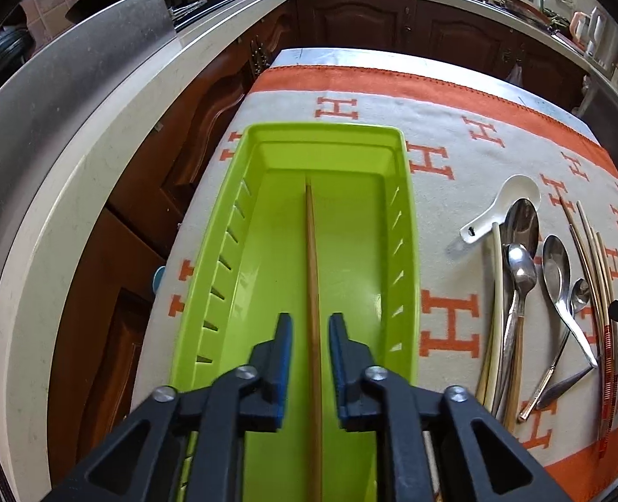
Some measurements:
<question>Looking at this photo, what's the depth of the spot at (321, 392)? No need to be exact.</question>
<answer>6 inches</answer>
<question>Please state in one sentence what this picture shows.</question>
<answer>The picture shows a dark two-fingered gripper above a green tray holding a single chopstick, with assorted spoons and chopsticks lying on the cloth to the right.</answer>
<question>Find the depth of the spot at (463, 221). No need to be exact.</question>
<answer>8 inches</answer>
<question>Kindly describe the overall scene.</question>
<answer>The setting appears to be a kitchen, with dark wooden cabinets beneath a pale, curved countertop surrounding a table. The table is covered with a whitish cloth bearing an orange border and repeated orange letter-like motifs. Tableware rests on the cloth, and a dark gripper extends into view from the bottom edge.</answer>
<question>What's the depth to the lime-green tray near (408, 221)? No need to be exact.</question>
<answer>6 inches</answer>
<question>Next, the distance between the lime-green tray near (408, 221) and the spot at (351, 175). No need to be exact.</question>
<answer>3 inches</answer>
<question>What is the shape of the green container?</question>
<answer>It is rectangular with rounded corners.</answer>
